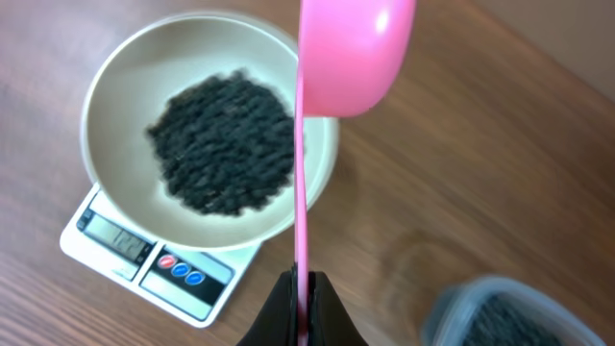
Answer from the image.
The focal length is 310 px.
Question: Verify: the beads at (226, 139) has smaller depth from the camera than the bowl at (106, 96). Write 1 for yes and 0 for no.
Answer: 0

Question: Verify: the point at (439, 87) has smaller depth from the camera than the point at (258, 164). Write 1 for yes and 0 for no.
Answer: 0

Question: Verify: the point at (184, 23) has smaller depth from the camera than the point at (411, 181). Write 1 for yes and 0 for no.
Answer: 1

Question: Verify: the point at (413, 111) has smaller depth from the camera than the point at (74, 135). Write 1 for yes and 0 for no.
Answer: 0

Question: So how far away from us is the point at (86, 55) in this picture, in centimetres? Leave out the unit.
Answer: 30.4

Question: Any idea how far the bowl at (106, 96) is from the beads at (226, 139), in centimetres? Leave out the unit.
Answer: 8.8

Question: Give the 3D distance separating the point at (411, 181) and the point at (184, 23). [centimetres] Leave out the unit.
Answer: 26.6

